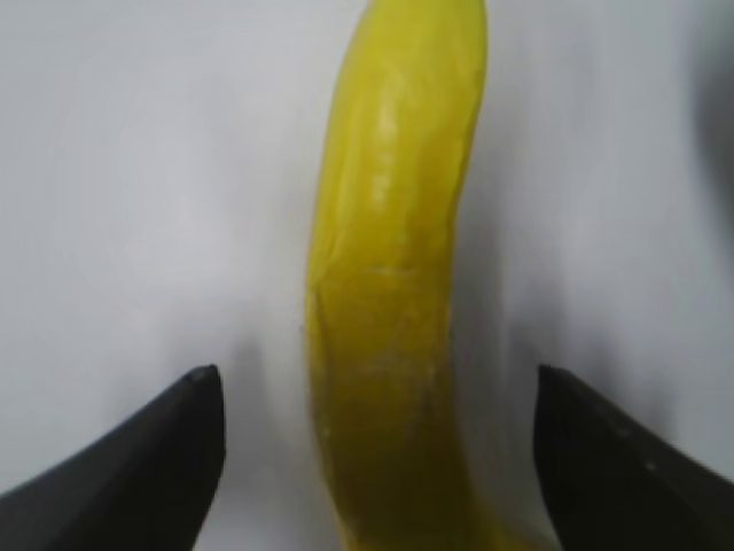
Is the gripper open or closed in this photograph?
The gripper is open.

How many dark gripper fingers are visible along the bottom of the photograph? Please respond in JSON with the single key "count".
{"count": 2}

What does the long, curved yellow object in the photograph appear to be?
The object appears to be a banana.

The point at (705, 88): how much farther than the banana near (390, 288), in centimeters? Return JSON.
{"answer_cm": 2.4}

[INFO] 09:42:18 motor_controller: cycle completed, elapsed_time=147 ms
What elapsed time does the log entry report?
147 ms

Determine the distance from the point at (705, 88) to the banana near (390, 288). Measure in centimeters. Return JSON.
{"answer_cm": 9.6}

